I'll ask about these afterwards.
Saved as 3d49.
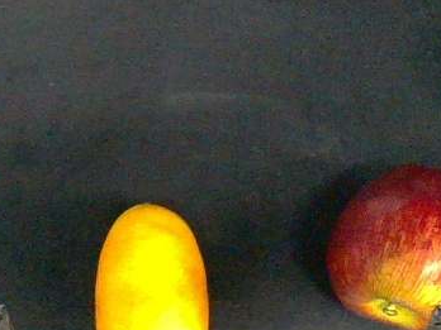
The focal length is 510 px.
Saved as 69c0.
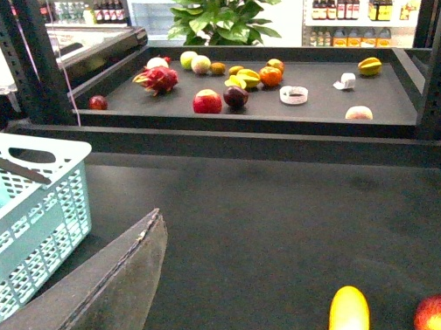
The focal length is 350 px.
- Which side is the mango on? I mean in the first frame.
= left
